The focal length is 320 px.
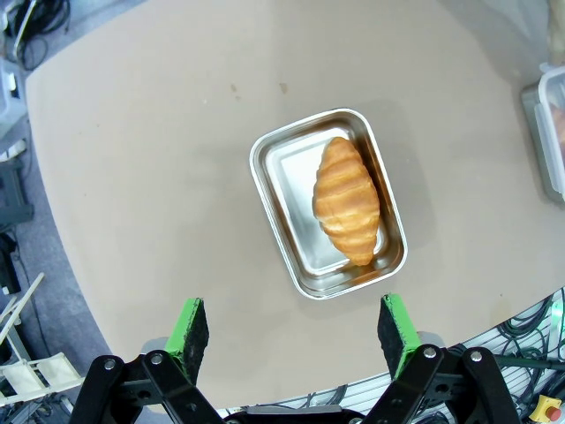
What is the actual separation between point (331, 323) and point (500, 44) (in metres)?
0.449

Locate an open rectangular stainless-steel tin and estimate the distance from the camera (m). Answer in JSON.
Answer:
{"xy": [282, 169], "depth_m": 0.250}

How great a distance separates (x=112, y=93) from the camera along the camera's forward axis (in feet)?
1.177

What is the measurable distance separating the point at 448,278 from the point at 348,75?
0.287m

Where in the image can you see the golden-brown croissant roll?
(347, 199)

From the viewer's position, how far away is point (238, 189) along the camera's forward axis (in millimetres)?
374

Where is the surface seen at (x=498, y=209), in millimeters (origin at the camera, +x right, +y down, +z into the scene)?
(289, -9, 361)

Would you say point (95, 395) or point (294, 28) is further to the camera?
point (294, 28)

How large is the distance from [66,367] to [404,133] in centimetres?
172.6

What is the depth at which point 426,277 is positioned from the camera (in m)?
0.382

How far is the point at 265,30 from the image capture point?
13.27 inches

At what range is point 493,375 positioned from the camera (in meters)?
0.073

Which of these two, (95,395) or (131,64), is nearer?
(95,395)

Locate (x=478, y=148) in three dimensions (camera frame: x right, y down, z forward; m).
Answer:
(0.251, -0.086, 0.349)

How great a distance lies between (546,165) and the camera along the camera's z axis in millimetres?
325

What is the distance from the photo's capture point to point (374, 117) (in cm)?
35.0

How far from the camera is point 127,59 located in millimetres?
350

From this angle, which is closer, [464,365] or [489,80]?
[464,365]

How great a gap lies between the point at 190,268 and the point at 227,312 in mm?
75
